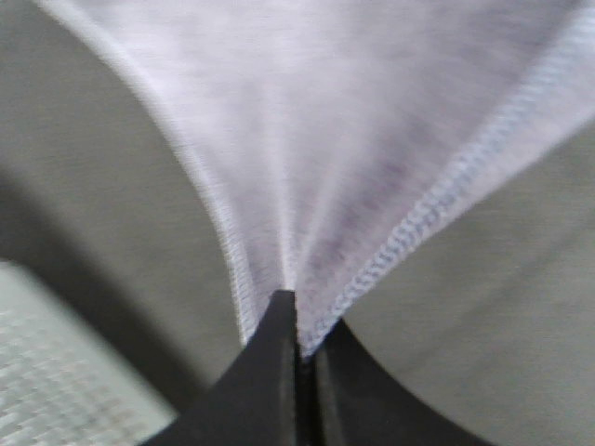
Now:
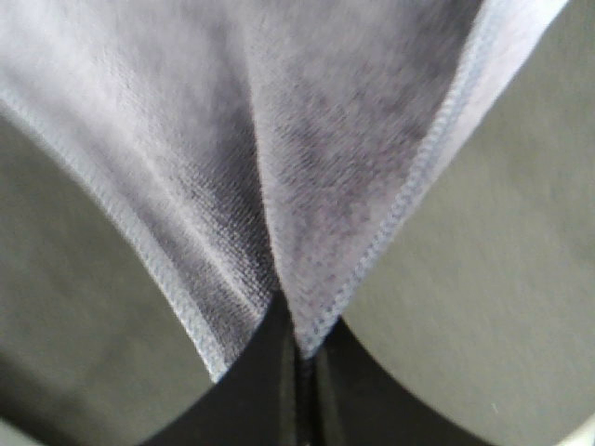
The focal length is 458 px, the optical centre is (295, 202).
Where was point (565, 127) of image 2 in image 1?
out of view
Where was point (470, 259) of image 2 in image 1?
out of view
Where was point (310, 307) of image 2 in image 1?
moved
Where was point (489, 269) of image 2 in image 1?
out of view
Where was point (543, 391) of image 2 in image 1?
out of view
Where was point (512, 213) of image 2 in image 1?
out of view
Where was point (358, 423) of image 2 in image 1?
on the gripper
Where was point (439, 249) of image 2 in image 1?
out of view
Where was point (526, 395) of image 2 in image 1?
out of view
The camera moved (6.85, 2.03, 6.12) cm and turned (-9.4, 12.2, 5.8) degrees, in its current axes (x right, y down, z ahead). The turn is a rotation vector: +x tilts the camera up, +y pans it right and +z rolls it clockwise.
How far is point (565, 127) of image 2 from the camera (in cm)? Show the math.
In image 1: out of view, so can't triangulate
Depth ≈ 20.6 cm
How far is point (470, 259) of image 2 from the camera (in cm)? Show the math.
In image 1: out of view, so can't triangulate
Depth ≈ 23.0 cm
